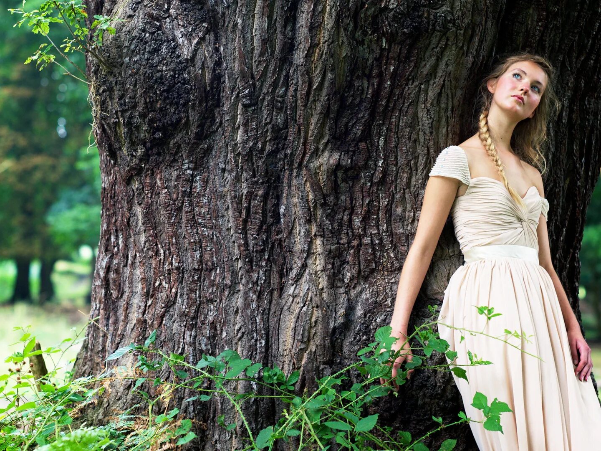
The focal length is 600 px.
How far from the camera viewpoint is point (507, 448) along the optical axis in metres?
2.22

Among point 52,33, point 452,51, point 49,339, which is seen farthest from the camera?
point 52,33

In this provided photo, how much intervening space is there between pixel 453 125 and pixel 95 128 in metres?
1.52

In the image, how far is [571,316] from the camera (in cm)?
264

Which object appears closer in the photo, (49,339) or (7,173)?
(49,339)

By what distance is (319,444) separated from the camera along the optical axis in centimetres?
176

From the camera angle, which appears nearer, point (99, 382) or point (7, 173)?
point (99, 382)

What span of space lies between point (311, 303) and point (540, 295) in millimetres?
918

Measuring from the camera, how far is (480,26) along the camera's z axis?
2312 millimetres

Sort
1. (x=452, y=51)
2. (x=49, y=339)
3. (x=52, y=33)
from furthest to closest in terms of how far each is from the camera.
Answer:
1. (x=52, y=33)
2. (x=49, y=339)
3. (x=452, y=51)

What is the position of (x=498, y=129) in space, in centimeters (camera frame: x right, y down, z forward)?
(84, -41, 254)

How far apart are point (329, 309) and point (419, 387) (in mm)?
461

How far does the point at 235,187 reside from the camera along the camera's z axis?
2.40 metres

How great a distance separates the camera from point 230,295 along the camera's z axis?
2.43 m

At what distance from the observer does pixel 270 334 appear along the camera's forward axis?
238 centimetres

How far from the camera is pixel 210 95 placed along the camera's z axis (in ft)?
7.91

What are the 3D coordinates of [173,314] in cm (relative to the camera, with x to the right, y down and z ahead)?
(-53, 37, 249)

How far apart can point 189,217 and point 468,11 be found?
1.35m

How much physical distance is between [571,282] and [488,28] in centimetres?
133

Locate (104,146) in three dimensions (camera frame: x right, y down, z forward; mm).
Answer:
(-851, -341, 2600)

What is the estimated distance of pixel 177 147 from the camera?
2442mm

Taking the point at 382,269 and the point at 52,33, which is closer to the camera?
the point at 382,269

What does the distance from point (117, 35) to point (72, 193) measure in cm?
1823
